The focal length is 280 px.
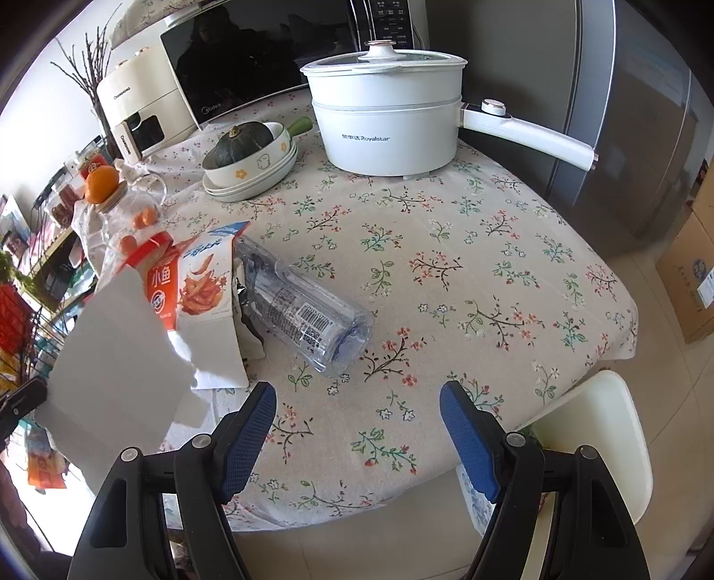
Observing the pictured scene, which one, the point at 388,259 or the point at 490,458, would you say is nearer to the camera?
the point at 490,458

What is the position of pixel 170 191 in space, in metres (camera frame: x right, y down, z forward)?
(-0.442, -0.289, 0.485)

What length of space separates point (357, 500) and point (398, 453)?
52 millimetres

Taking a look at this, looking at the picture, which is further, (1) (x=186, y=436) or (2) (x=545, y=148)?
(2) (x=545, y=148)

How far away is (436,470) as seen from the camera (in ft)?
0.60

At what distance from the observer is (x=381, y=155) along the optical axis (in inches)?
12.64

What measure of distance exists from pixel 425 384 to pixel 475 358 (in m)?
0.05

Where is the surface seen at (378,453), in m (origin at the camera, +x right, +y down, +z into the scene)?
(0.015, 0.107, 0.192)

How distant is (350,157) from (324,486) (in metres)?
0.39

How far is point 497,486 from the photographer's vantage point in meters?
0.06

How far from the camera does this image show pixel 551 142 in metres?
0.24

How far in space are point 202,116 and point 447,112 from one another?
44.3 cm

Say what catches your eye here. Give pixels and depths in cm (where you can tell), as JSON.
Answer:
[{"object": "green squash", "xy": [245, 147], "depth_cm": 32.3}, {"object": "fridge", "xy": [625, 111]}, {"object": "crushed clear plastic bottle", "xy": [307, 308]}, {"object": "white electric pot", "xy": [388, 125], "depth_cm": 27.9}]

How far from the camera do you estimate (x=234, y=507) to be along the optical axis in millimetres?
180

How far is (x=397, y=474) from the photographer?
7.16 inches

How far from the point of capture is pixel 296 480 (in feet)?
0.61

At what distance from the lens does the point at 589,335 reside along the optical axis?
8.09 inches

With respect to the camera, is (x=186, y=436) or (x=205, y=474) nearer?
(x=205, y=474)
